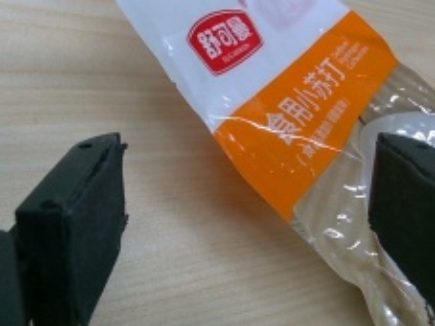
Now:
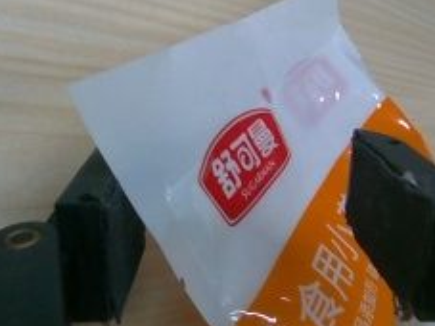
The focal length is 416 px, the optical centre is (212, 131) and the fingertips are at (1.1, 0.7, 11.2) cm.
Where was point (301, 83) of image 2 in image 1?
out of view
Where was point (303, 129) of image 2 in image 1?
[275, 29]
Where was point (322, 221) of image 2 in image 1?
[290, 85]
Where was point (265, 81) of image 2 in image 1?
out of view
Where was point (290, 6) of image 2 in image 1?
out of view
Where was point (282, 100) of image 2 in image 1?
[256, 8]
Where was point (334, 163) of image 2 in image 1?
[302, 54]
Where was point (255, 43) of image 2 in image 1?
out of view
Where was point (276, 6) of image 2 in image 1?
out of view
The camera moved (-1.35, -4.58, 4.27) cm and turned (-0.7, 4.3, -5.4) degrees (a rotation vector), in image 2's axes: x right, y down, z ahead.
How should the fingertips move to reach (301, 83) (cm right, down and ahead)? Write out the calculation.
In image 1: out of view, so can't triangulate
Depth: about 15.3 cm
Right of the camera = (x - centre x) * depth / focal length = (301 - 212) * 15.3 / 416 = 3.3 cm
Down from the camera = (y - centre y) * depth / focal length = (83 - 131) * 15.3 / 416 = -1.8 cm
From the fingertips = (right, down, depth) - fingertips = (3.3, -1.8, 15.3) - (1.1, 0.7, 11.2) = (2.2, -2.5, 4.1) cm
Between the fingers? no
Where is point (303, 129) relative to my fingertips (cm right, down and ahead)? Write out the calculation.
In image 1: (275, 29)
Lens distortion: small
Corrected for the turn = (275, 29) rotated by (0.7, -4.3, 5.4) degrees = (253, 29)
Disparity in y = 29 - 129 = -100 px
Pixels from centre = 29 - 131 = -102 px
Depth = (focal length * move down - pixels from centre * move ahead) / disparity = (416 * (-4.58) - (-102) * 4.27) / (-100) = (-1905.28 - (-435.54)) / (-100) = -1469.74 / (-100) = 14.7 cm
Right of the camera = (x - centre x) * depth / focal length = (303 - 212) * 14.7 / 416 = 3.2 cm
Down from the camera = (y - centre y) * depth / focal length = (129 - 131) * 14.7 / 416 = -0.1 cm
From the fingertips = (right, down, depth) - fingertips = (3.2, -0.1, 14.7) - (1.1, 0.7, 11.2) = (2.1, -0.8, 3.5) cm
Between the fingers? no
